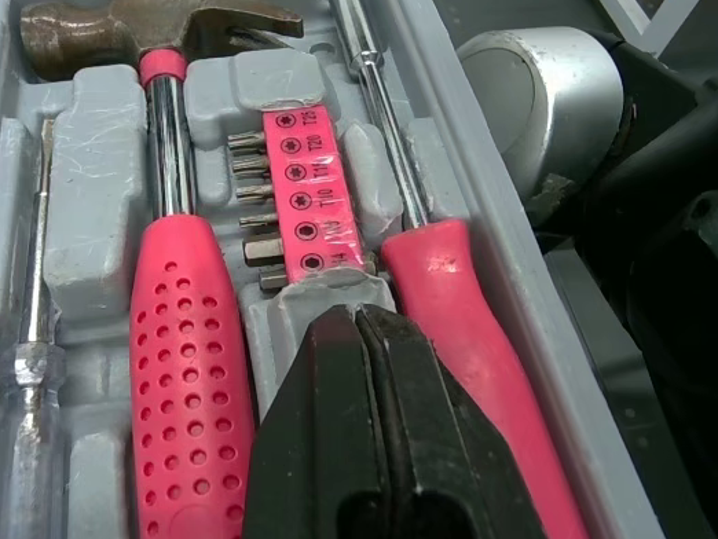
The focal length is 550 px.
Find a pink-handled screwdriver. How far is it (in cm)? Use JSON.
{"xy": [471, 336], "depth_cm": 9.9}
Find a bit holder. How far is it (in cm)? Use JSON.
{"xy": [301, 200], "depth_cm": 11.6}
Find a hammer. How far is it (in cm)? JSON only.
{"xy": [173, 351], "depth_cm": 9.7}
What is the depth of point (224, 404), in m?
0.094
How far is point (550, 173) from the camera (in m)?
0.232
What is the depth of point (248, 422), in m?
0.096
